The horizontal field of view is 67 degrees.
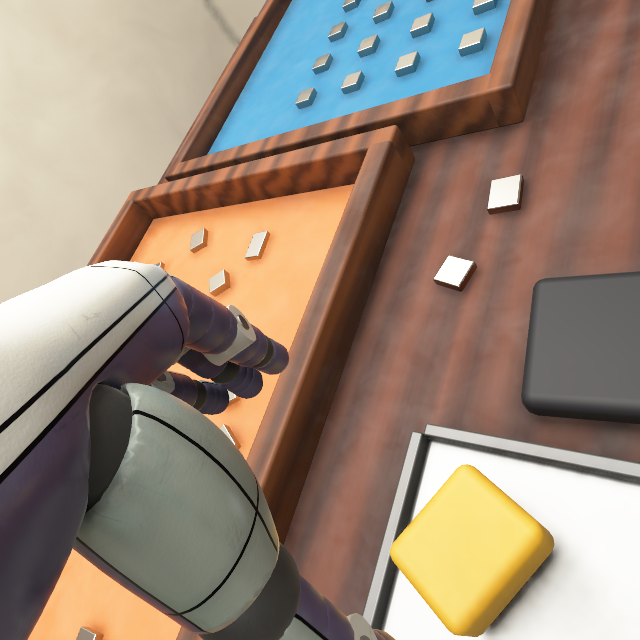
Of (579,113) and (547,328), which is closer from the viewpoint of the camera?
(547,328)

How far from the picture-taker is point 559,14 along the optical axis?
56.1 cm

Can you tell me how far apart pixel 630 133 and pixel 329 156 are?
0.31 meters

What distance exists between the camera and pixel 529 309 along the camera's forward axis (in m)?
0.40

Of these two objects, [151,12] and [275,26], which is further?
[151,12]

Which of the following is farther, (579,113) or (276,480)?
(579,113)

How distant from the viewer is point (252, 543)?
87 mm

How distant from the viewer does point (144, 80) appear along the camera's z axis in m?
1.91

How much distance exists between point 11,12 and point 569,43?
1764mm

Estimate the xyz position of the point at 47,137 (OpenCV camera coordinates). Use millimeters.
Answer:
(-932, -624, 1642)

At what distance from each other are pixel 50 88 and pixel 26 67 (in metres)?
0.09

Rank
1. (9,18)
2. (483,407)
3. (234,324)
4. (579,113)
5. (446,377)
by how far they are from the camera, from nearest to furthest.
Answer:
(234,324) < (483,407) < (446,377) < (579,113) < (9,18)

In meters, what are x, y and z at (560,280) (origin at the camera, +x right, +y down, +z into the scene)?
(0.184, -0.030, 0.367)

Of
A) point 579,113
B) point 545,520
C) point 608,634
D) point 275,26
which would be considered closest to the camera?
point 608,634

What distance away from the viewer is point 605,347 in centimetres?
32.5

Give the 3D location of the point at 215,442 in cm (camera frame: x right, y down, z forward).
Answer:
(-1.9, 2.2, 8.6)

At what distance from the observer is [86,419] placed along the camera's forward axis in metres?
0.07

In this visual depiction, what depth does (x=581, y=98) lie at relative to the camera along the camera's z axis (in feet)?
1.58

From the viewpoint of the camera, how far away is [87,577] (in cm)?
51.9

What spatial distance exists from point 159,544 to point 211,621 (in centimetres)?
2.1

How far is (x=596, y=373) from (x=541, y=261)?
0.13 m

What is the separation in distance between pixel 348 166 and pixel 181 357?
456mm

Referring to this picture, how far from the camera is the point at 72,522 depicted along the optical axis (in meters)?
0.07
